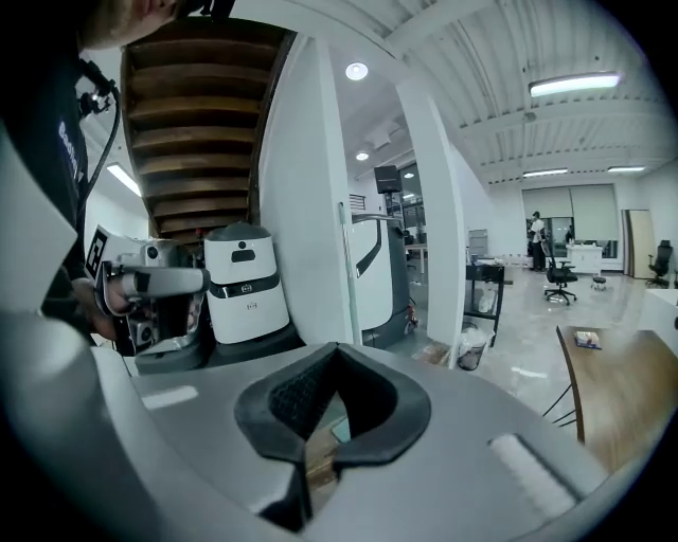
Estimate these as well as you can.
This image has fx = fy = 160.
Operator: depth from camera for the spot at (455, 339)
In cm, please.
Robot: Approximately 102.8 cm.
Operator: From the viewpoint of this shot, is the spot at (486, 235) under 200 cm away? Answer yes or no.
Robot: No.
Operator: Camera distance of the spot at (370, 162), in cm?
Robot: Approximately 692.8 cm.
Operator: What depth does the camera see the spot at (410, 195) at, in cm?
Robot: Approximately 655.0 cm.
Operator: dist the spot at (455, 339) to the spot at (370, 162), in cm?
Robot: Approximately 812.5 cm.
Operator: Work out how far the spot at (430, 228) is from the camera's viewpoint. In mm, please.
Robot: Approximately 1104 mm.
